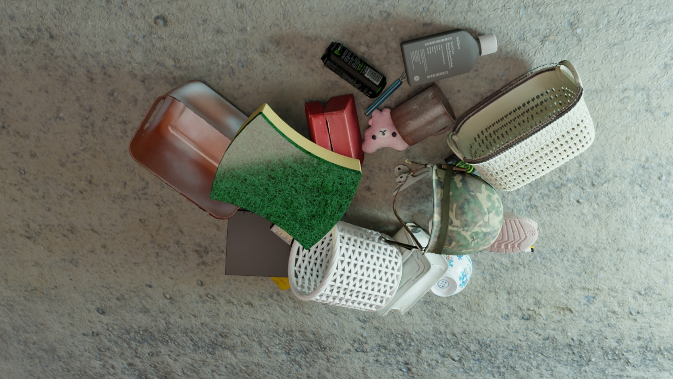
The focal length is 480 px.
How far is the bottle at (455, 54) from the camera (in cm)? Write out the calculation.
Edges: (404, 65), (497, 43)
Actual size parallel to the image plane ≈ 18.4 cm
Size in pixels = √((497 − 404)² + (65 − 43)²) = 96 px
Distance from the camera = focal length × actual size ÷ size in pixels = 480 × 18.4 ÷ 96 = 92.0 cm
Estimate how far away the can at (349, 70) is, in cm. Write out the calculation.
Edges: (326, 50), (383, 90)
Actual size parallel to the image plane ≈ 14.0 cm
Size in pixels = √((383 − 326)² + (90 − 50)²) = 70 px
Distance from the camera = focal length × actual size ÷ size in pixels = 480 × 14.0 ÷ 70 = 96.0 cm
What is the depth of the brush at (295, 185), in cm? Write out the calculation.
Edges: (229, 145), (343, 215)
Actual size parallel to the image plane ≈ 25.9 cm
Size in pixels = √((343 − 229)² + (215 − 145)²) = 134 px
Distance from the camera = focal length × actual size ÷ size in pixels = 480 × 25.9 ÷ 134 = 92.8 cm
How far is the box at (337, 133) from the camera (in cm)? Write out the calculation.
Edges: (349, 94), (361, 165)
Actual size parallel to the image plane ≈ 15.0 cm
Size in pixels = √((361 − 349)² + (165 − 94)²) = 72 px
Distance from the camera = focal length × actual size ÷ size in pixels = 480 × 15.0 ÷ 72 = 100.0 cm
